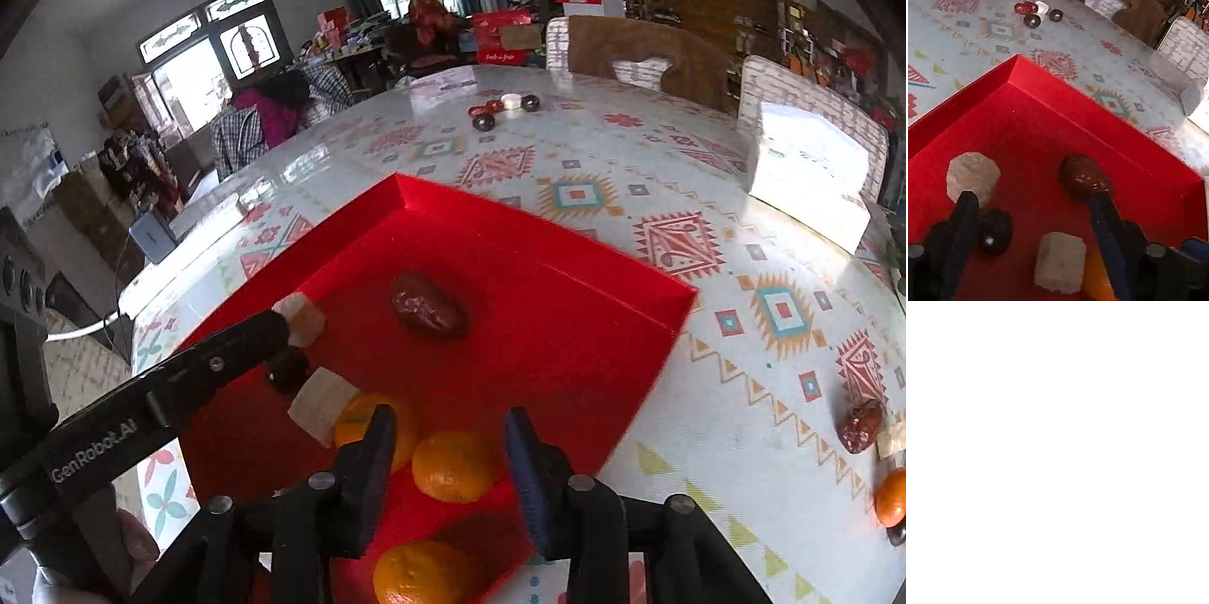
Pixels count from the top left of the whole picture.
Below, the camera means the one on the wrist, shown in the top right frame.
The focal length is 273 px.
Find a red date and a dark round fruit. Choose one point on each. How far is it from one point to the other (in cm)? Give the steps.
Red date: at (1085, 176), depth: about 19.0 cm
Dark round fruit: at (995, 231), depth: about 13.6 cm
Offset across the image: about 6.1 cm
Depth offset = 19.0 - 13.6 = 5.4 cm
Distance = sqrt(offset across the image^2 + depth offset^2) = sqrt(6.1^2 + 5.4^2) = 8.1 cm
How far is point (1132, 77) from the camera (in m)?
0.437
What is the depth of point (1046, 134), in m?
0.240
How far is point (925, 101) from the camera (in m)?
0.215
